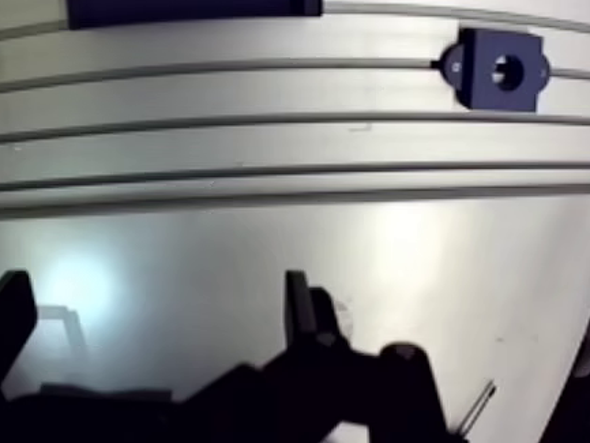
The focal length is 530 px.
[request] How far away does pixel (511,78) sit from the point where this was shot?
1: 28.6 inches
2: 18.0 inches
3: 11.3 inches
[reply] 2
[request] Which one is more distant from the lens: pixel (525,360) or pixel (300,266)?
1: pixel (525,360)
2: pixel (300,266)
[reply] 1
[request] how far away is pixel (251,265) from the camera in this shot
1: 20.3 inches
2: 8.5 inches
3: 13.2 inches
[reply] 1
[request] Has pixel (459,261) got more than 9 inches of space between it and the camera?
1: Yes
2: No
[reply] 1
